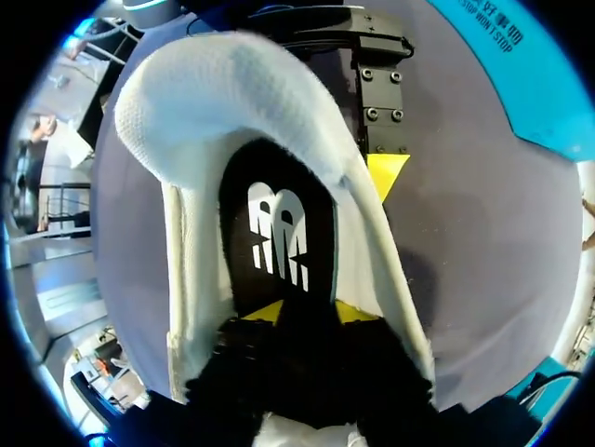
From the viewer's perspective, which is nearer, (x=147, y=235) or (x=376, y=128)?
(x=376, y=128)

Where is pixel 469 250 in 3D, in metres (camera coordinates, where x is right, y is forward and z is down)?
(0.126, 0.117, 0.017)

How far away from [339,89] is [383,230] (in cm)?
12.0

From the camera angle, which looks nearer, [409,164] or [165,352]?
[409,164]

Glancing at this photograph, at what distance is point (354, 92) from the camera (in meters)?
0.121

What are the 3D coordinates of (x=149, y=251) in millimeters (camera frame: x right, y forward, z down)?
(-173, 156, 25)

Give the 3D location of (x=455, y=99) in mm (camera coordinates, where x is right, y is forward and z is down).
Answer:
(128, 108, -115)

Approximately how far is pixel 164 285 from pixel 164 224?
6.4cm

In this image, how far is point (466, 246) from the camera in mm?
117

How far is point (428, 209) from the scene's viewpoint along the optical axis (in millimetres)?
120

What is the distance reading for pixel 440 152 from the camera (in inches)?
4.55

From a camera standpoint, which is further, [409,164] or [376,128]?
[409,164]

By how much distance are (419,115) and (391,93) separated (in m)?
0.070

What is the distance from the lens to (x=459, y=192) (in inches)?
4.54

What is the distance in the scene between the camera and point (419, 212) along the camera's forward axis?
121 millimetres

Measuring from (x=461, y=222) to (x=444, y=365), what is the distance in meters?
0.142

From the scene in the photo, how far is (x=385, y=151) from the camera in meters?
0.075

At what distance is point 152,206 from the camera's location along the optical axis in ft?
0.498

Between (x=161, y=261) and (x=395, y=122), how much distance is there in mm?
221

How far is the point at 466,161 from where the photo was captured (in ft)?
0.368

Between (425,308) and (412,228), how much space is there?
0.065 m

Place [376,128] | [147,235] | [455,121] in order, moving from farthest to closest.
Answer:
[147,235] → [455,121] → [376,128]

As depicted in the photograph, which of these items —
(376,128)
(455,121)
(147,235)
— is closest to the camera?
(376,128)
